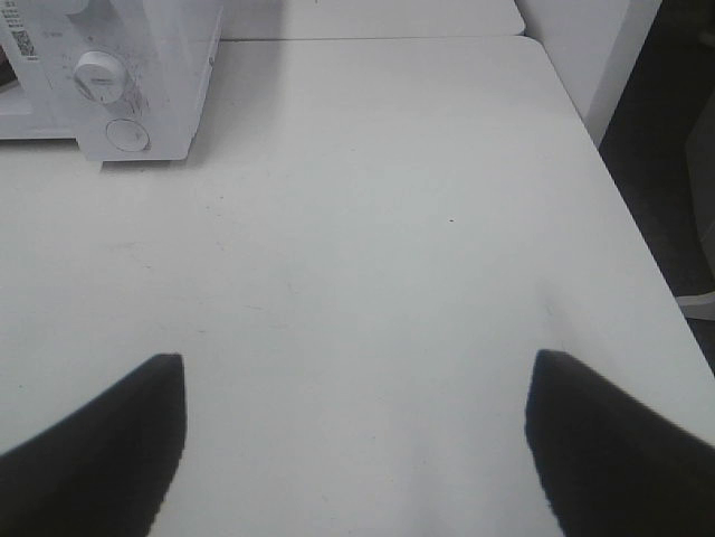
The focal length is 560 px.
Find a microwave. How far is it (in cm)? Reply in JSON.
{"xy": [156, 67], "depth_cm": 44.7}
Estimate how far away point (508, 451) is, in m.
0.359
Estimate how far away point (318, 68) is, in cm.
65.6
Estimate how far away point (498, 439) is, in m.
0.364
